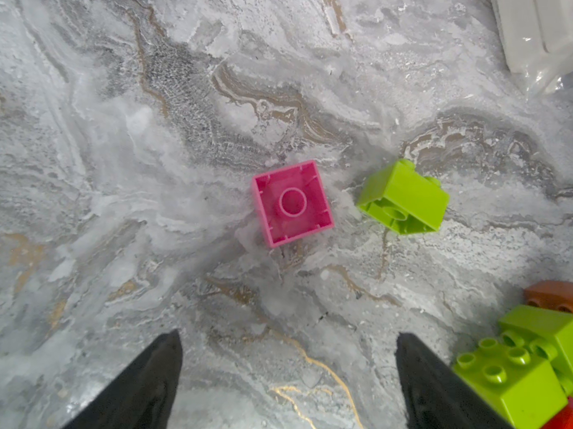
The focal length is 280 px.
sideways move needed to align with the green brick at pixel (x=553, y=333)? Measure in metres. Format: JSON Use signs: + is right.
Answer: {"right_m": 0.130}
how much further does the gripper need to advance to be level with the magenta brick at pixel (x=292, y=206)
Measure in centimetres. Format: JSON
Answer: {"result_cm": 5.9}
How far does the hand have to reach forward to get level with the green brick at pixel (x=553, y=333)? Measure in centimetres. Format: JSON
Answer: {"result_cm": 3.1}
